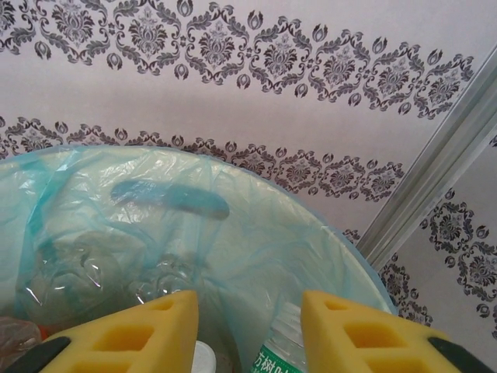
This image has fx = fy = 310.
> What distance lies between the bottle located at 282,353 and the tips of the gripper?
Around 9.6 cm
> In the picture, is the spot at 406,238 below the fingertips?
No
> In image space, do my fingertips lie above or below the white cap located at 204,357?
Above
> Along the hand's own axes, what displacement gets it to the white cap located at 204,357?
Left: 2.8 cm, down: 10.7 cm and forward: 5.8 cm
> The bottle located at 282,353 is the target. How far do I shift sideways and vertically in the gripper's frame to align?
Right: 1.8 cm and down: 8.4 cm
